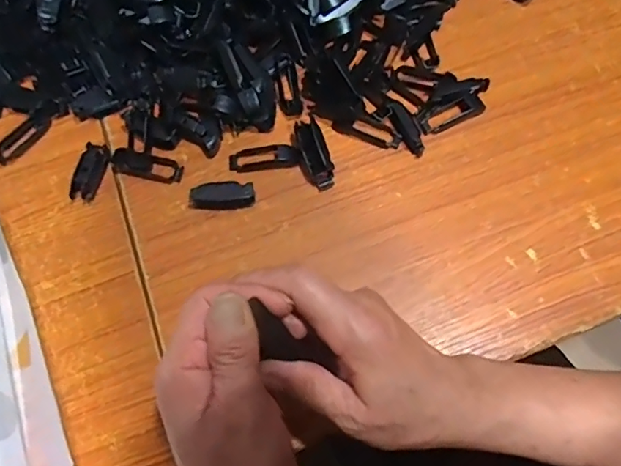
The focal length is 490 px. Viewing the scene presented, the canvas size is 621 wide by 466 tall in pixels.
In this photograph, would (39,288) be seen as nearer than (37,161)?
Yes

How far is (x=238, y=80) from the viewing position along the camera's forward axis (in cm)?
39.2

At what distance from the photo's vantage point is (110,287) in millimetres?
368

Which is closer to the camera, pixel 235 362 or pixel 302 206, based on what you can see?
pixel 235 362

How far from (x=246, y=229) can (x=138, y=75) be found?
0.16m

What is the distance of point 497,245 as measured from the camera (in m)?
0.37

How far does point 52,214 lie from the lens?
15.48 inches

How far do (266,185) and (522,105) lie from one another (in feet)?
0.74

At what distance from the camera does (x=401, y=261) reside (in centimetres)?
37.2

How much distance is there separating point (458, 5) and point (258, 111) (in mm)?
217

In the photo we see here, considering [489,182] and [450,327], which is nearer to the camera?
[450,327]

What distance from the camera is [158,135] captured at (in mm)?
398

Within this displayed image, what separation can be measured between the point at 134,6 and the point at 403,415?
1.206ft

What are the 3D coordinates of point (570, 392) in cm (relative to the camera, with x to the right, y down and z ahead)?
(14.4, 8.8, 27.4)

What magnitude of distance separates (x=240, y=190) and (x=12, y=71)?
0.757 ft

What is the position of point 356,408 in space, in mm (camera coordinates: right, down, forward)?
(23, 88, 248)

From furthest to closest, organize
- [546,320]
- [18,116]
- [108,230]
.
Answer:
1. [18,116]
2. [108,230]
3. [546,320]

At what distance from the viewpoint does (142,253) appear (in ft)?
1.24

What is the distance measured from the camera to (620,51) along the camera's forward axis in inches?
16.82

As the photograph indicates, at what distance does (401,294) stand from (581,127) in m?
0.21

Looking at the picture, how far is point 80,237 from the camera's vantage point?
1.262ft

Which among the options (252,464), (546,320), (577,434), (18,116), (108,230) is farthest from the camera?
(18,116)

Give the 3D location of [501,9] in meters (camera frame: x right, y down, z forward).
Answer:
(0.174, -0.203, 0.448)
